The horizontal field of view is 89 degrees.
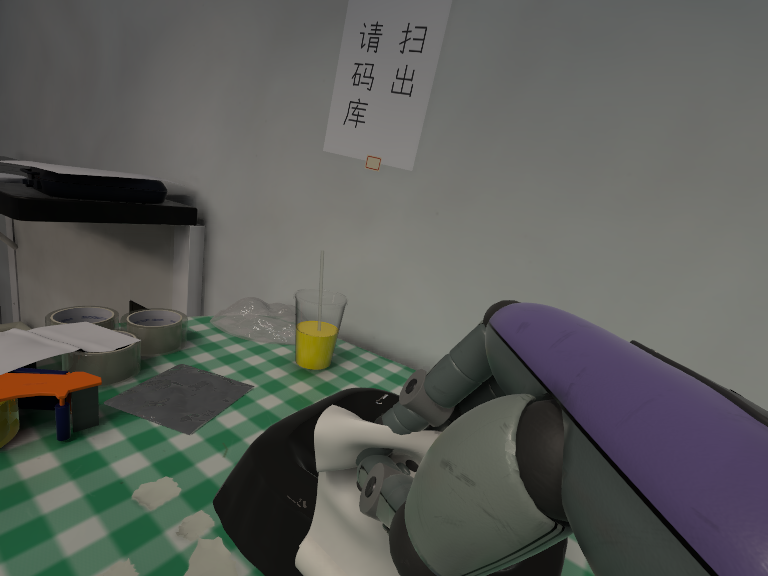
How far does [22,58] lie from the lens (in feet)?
4.67

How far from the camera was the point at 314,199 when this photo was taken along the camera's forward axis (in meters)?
0.83

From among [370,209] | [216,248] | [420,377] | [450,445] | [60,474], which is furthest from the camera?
[216,248]

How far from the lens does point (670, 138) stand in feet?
1.69

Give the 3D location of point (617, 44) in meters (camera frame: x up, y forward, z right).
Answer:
(0.329, 0.532, 0.315)

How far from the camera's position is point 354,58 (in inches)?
28.98

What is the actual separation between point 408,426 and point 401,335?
2.036 ft

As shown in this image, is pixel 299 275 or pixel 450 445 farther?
pixel 299 275

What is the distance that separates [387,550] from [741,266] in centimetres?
57.9

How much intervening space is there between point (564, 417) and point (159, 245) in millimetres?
1197

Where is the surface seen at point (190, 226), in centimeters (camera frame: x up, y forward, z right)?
(15.4, 98.5, -48.4)

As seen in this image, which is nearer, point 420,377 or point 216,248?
point 420,377

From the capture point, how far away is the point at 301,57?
0.80 metres

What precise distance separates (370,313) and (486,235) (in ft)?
0.92

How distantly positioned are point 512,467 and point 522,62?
0.67 meters

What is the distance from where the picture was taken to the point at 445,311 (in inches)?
28.03

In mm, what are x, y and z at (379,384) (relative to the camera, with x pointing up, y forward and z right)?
(-164, 668, -8)

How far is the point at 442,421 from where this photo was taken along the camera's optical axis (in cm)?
14.5

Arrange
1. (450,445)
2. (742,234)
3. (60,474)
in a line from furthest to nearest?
(742,234) → (60,474) → (450,445)

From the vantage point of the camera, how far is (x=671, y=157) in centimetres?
51.8

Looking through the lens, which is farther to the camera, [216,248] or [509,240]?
[216,248]

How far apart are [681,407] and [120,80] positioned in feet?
4.83

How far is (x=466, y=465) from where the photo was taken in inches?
3.16
